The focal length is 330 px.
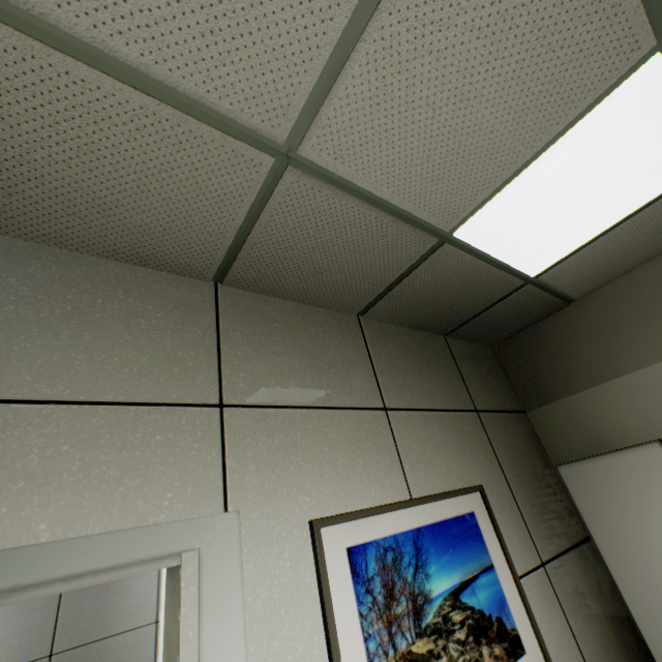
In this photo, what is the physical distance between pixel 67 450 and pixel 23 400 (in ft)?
0.71

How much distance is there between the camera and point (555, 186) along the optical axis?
167 cm

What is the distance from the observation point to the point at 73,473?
41.4 inches

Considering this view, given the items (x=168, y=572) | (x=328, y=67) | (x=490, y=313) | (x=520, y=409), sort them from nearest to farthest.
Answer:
(x=328, y=67), (x=168, y=572), (x=490, y=313), (x=520, y=409)

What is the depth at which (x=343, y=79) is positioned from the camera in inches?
42.4

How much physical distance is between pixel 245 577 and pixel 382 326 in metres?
1.72

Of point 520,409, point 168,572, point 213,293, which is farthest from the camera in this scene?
point 520,409

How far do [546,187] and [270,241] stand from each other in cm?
140

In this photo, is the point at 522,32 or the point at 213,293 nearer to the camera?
the point at 522,32

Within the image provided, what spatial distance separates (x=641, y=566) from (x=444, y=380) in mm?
1476

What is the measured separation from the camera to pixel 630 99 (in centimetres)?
134

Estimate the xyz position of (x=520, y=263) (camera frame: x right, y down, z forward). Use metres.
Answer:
(1.25, -0.45, 2.19)

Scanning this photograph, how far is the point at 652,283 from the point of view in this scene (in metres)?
2.47

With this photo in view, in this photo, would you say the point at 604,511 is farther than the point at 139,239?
Yes

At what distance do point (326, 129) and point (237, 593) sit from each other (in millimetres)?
1646

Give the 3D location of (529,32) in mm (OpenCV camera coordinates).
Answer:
(640, -964, 1069)

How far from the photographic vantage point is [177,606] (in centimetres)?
105

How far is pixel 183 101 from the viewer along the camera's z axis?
3.46 ft

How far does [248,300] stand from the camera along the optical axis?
185cm

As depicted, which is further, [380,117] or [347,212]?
[347,212]

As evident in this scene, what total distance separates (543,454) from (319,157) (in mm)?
2964

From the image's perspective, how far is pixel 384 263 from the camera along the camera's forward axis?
1.91 meters

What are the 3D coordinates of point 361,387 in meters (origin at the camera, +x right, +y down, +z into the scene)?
(0.18, 0.34, 1.99)
